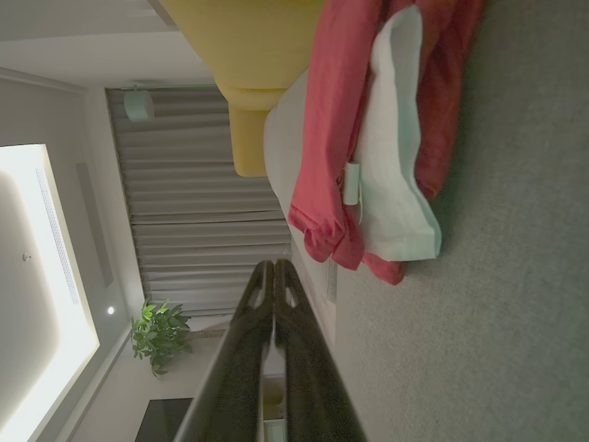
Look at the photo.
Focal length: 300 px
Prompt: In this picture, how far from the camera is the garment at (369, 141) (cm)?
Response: Approximately 17.4 cm

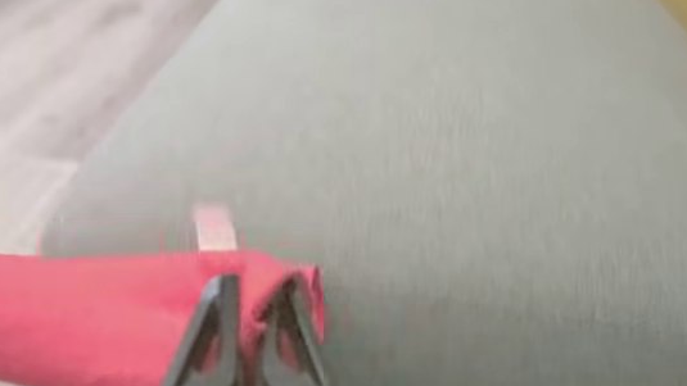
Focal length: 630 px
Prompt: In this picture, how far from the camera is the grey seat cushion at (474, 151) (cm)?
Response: Approximately 47.2 cm

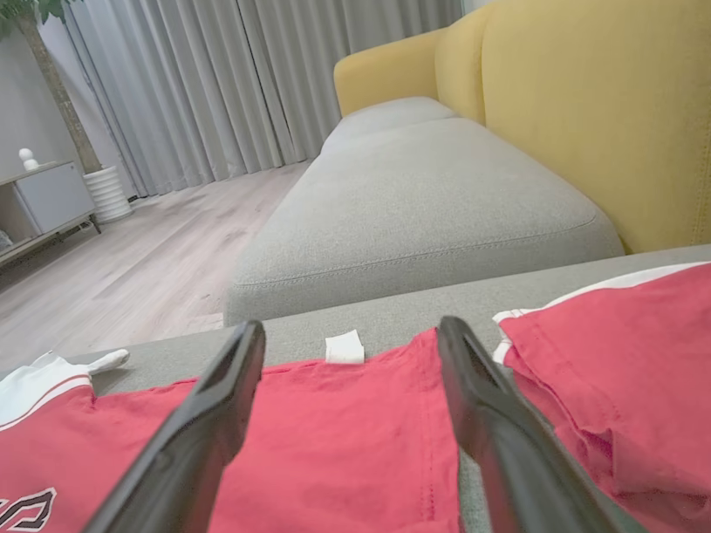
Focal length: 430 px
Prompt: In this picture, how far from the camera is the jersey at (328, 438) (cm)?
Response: Approximately 22.7 cm

